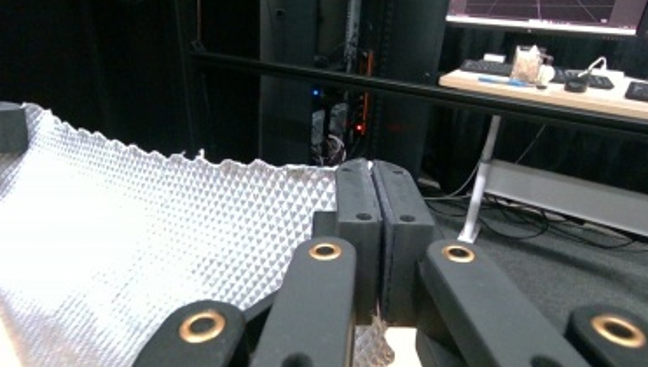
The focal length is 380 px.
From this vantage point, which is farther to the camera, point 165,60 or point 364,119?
point 364,119

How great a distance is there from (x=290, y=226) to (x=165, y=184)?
0.225ft

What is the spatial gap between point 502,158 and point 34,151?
1787 mm

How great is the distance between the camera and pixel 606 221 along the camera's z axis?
1319mm

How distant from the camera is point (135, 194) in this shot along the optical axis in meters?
0.18

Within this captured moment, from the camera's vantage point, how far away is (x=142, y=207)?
180 millimetres

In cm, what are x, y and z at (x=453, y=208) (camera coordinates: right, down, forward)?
(64.4, 12.6, 186.4)

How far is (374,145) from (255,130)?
0.83 metres

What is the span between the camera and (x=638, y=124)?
29.21 inches

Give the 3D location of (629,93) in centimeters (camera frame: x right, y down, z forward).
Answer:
(79.0, -23.3, 94.1)

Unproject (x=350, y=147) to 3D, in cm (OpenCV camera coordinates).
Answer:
(14.0, -18.9, 199.7)

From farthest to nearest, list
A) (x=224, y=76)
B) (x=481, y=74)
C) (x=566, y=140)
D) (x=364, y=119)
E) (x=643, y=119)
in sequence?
(x=364, y=119) > (x=566, y=140) > (x=224, y=76) > (x=481, y=74) > (x=643, y=119)

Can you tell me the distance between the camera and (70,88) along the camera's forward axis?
1.23 m

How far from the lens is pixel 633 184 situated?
1534mm

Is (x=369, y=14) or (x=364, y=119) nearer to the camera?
(x=369, y=14)

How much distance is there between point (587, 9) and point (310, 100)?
98.0 cm

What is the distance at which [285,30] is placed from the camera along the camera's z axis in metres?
1.34

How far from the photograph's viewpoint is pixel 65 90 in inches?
47.97

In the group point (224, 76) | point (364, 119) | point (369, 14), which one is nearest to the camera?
point (224, 76)

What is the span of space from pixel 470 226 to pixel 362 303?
5.221ft

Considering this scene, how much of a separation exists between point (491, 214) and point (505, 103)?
111.0 centimetres

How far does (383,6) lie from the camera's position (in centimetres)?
174.6

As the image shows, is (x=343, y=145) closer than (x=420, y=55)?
No
